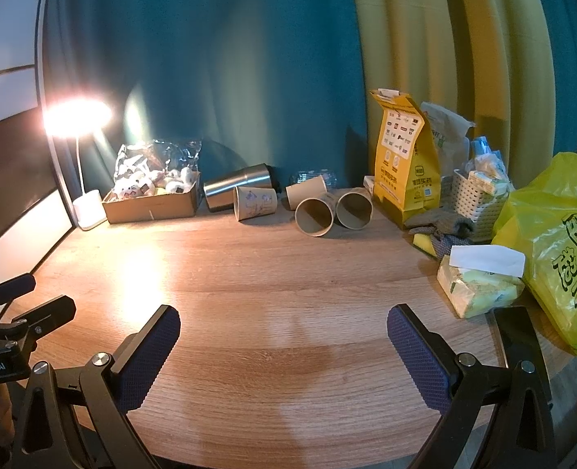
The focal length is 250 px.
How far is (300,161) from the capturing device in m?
0.611

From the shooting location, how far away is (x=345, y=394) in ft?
0.719

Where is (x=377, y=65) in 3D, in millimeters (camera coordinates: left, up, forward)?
(-213, 399, 476)

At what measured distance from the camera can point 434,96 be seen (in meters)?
0.480

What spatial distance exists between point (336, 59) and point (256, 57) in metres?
0.185

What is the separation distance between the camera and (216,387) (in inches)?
9.09

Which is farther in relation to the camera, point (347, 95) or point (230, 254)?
point (347, 95)

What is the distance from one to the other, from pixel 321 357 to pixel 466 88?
70.8 cm

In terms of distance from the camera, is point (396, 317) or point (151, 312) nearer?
point (396, 317)

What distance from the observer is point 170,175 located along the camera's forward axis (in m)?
0.559

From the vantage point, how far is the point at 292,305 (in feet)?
1.092

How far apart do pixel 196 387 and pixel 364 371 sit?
186mm

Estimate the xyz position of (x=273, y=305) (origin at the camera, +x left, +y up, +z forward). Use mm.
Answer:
(20, -96, 334)

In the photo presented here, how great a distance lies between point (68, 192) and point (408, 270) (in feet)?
2.771

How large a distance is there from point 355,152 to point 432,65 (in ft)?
1.044

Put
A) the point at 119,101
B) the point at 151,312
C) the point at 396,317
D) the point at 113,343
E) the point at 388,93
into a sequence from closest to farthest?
the point at 396,317 → the point at 113,343 → the point at 151,312 → the point at 388,93 → the point at 119,101

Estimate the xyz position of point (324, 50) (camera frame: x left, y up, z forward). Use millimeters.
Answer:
(-85, 421, 462)

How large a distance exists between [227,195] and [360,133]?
364 millimetres

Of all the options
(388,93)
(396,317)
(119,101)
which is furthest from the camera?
(119,101)

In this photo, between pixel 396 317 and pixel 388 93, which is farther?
pixel 388 93

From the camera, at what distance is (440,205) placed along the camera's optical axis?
44.1cm

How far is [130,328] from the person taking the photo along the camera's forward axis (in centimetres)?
28.9

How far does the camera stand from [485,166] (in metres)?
0.339
